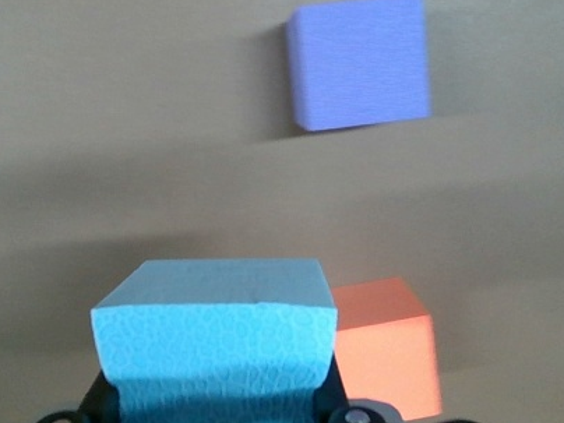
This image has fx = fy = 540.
- pixel [39, 285] compared to the blue block @ [214, 377], nearer: the blue block @ [214, 377]
- more distant: pixel [124, 323] or the orange block @ [390, 352]: the orange block @ [390, 352]
- pixel [95, 106] vs pixel [313, 45] closest: pixel [313, 45]
- camera depth of pixel [469, 196]: 33.4 centimetres
- viewer distance to pixel [510, 73]: 31.8 centimetres
- the blue block @ [214, 377] distance from the orange block @ [390, 352]: 17.5 centimetres
